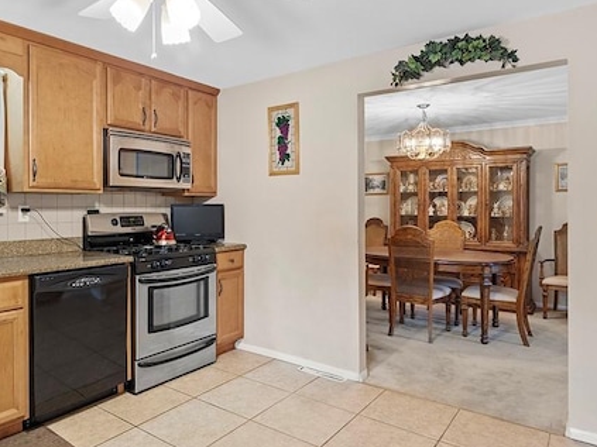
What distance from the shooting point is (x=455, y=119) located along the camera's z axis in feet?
17.9

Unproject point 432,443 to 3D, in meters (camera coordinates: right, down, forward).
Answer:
(0.68, 1.13, 2.42)

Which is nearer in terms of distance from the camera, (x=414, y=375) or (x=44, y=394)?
(x=44, y=394)

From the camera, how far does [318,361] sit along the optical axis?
3393mm

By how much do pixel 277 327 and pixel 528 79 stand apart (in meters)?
2.97

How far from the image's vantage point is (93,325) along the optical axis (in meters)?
2.51

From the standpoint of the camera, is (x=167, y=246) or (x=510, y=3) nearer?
(x=510, y=3)

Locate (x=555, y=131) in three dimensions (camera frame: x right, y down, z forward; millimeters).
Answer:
(2994, -1097, 5531)

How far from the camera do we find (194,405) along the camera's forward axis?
268 centimetres

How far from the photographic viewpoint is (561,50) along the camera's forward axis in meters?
2.49

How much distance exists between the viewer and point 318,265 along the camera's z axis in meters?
3.37

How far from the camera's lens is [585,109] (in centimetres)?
243

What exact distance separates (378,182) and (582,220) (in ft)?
13.5

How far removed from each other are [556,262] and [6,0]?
5716 millimetres

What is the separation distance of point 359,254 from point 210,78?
6.06ft

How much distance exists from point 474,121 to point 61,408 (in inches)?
208

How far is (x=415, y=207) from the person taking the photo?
20.2 feet

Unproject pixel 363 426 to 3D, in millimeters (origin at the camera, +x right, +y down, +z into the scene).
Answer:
(346, 1128, 2549)

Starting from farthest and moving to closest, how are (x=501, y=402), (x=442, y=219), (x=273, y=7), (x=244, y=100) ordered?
(x=442, y=219) > (x=244, y=100) > (x=501, y=402) > (x=273, y=7)

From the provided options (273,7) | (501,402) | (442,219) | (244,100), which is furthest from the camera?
(442,219)

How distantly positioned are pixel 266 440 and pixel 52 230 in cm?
197

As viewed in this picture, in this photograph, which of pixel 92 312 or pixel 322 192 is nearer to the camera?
pixel 92 312

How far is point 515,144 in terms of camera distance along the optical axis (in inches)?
225
